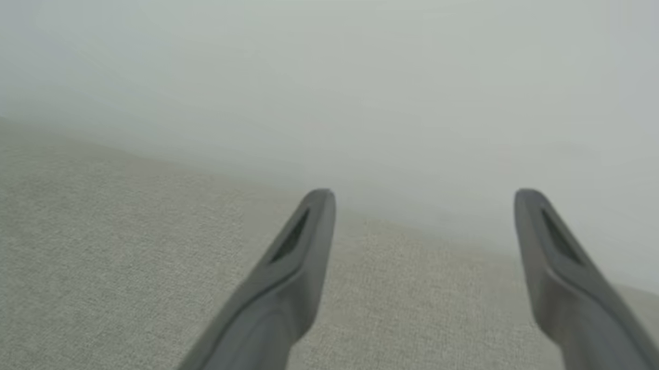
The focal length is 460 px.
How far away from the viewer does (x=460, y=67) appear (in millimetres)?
544

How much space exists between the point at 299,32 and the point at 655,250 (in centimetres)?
56.3

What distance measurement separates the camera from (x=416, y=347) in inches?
12.71

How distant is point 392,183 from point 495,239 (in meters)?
0.171

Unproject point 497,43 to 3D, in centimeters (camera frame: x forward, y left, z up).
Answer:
(51.7, -19.9, 17.2)

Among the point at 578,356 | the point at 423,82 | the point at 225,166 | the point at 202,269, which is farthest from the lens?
the point at 225,166

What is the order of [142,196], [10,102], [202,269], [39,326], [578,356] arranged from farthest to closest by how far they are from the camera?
1. [10,102]
2. [142,196]
3. [202,269]
4. [39,326]
5. [578,356]

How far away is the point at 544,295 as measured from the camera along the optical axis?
0.079 meters

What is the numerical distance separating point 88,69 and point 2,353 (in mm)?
550

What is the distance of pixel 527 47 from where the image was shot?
1.659ft

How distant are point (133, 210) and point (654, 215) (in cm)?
60.4

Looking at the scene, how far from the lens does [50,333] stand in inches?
12.50

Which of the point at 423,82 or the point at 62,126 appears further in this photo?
the point at 62,126

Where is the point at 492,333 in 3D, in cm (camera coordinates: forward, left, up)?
(34.1, -12.7, -11.7)

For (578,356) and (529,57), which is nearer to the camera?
(578,356)

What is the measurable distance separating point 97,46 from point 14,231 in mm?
411

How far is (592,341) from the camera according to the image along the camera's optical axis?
2.56 inches

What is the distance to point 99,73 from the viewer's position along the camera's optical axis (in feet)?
2.453

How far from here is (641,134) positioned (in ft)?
1.630

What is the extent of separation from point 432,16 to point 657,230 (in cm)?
41.1

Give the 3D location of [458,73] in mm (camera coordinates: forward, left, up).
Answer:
(549, -160, 140)

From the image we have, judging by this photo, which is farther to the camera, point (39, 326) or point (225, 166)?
point (225, 166)

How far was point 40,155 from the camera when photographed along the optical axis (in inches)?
20.62
